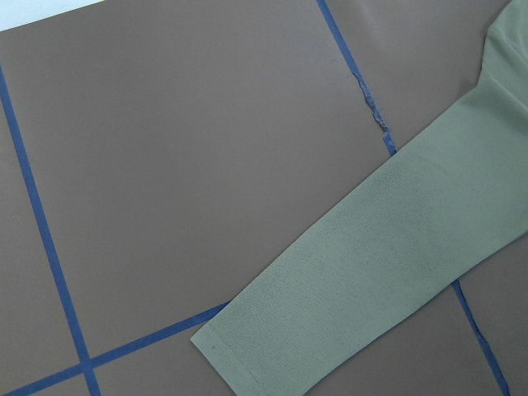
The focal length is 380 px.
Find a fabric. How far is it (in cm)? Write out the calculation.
Location: (444, 204)
Opposite edges: (365, 181), (462, 273)
Span in pixels = sqrt((462 - 365)**2 + (273 - 181)**2) = 134 px
True span ~ 15.2 cm
Depth = focal length * true span / span in pixels = 380 * 15.2 / 134 = 43.1 cm
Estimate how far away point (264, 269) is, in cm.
42.4
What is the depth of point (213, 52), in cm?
47.0
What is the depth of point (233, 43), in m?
0.474
